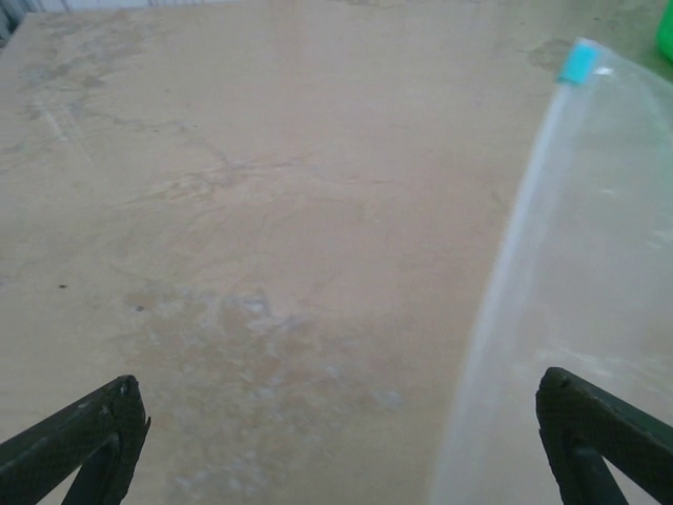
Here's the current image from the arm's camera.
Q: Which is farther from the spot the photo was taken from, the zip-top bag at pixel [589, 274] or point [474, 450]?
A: It would be the zip-top bag at pixel [589, 274].
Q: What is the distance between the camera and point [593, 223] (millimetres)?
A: Roughly 233 millimetres from the viewpoint.
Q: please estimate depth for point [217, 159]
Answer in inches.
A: Around 10.6 inches.
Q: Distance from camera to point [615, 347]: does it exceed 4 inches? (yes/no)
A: yes
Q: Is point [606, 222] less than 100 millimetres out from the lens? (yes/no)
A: no
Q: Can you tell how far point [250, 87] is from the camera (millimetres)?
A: 319 millimetres.
